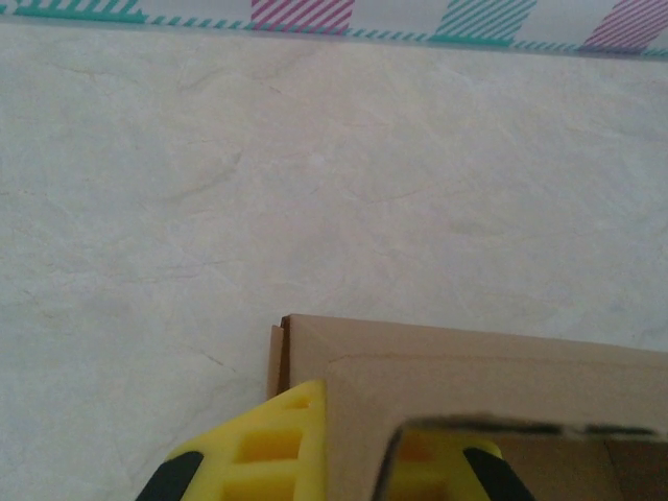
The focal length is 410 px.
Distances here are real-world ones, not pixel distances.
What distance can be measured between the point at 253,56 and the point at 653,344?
363 millimetres

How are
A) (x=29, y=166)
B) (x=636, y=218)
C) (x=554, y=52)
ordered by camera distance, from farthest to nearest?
1. (x=554, y=52)
2. (x=636, y=218)
3. (x=29, y=166)

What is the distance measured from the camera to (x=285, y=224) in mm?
266

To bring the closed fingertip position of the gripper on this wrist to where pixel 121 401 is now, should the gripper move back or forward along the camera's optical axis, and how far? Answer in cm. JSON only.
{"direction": "forward", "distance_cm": 11.4}

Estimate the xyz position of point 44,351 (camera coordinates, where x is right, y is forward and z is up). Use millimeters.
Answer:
(-146, 209, -51)

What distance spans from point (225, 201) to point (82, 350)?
4.59 inches

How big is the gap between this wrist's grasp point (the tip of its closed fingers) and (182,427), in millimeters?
147

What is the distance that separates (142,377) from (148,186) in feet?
0.386

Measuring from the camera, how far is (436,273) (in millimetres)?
273

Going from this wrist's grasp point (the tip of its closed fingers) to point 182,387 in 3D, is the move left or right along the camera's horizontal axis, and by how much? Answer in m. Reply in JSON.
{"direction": "left", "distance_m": 0.078}

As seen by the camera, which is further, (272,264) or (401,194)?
(401,194)

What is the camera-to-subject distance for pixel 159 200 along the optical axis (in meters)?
0.256

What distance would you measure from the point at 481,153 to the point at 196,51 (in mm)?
237

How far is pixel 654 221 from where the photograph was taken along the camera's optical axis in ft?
1.094

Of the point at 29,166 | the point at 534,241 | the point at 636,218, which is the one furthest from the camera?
the point at 636,218

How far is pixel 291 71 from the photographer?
324 mm

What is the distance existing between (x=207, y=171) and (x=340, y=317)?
0.130 m

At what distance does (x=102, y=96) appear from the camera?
28.0cm

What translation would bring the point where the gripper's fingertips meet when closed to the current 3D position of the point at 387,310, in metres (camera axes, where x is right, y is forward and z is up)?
(0.036, 0.163, -0.001)

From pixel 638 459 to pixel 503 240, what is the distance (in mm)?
148

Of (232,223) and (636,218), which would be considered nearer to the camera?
(232,223)

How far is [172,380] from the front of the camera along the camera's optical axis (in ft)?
0.706

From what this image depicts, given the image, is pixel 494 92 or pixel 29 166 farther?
pixel 494 92

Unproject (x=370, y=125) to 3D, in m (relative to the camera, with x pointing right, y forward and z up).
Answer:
(0.032, 0.316, 0.097)

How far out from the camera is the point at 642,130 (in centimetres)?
38.0

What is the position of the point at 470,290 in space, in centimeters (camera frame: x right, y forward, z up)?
(9.5, 27.3, -2.6)

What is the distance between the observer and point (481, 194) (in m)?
0.309
